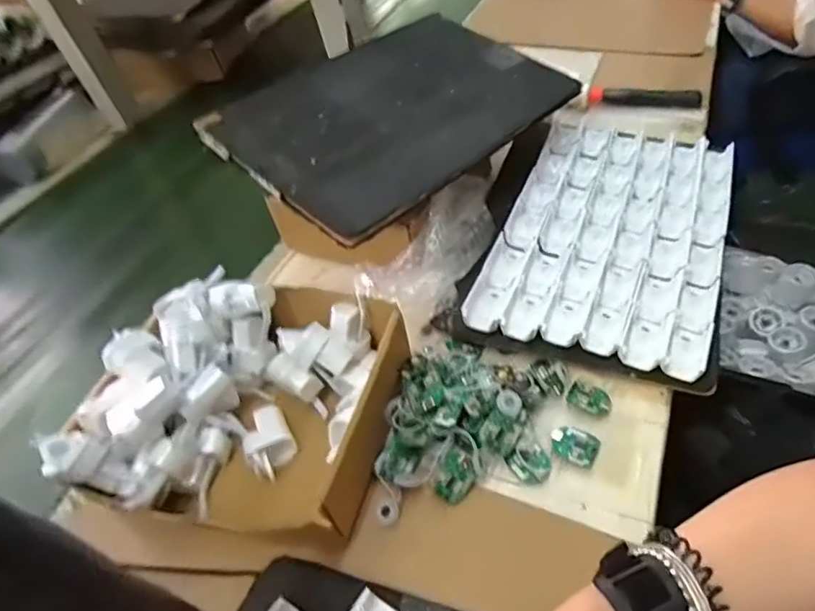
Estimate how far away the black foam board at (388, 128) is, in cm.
58.4
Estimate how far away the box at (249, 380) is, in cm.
43.9
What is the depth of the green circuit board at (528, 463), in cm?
42.1
